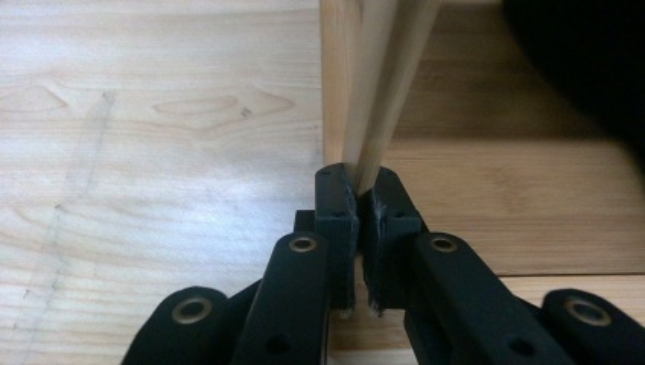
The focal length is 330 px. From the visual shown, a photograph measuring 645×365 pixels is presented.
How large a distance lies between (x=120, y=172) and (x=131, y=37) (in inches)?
3.24

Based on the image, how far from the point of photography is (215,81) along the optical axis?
15.5 cm

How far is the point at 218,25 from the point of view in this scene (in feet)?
0.57

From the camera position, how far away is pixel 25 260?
113 mm

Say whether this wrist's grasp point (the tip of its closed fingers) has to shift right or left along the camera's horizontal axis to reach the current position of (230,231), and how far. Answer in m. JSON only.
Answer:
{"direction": "left", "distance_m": 0.043}

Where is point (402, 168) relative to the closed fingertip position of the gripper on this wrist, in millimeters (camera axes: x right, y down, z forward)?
(22, -13, 16)

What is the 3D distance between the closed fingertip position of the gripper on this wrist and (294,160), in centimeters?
3.4

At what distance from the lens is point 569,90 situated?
0.500 feet

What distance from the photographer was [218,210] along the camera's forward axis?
4.86 inches

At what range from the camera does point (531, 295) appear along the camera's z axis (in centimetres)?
9.3

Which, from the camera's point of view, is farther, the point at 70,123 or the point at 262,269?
the point at 70,123

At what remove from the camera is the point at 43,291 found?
109 mm

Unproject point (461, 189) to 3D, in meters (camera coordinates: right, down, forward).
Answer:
(0.053, 0.002, 0.126)

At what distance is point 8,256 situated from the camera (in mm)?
114

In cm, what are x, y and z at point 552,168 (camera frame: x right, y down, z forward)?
(9.3, -0.6, 13.2)

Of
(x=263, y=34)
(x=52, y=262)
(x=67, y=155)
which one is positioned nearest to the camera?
(x=52, y=262)

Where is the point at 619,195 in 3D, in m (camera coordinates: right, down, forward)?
(0.115, 0.005, 0.127)

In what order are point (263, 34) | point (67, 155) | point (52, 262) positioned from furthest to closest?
point (263, 34) > point (67, 155) > point (52, 262)

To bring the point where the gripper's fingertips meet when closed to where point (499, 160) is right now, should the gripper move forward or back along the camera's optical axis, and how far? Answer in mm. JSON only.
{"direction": "forward", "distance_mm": 19}

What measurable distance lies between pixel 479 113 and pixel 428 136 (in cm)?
2.8

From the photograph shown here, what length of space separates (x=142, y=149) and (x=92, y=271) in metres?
0.05

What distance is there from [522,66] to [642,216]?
0.08 m

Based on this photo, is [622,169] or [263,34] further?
[263,34]

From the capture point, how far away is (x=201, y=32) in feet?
0.56

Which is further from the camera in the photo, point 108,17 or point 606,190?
point 108,17

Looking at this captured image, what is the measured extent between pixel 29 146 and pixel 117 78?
1.83 inches
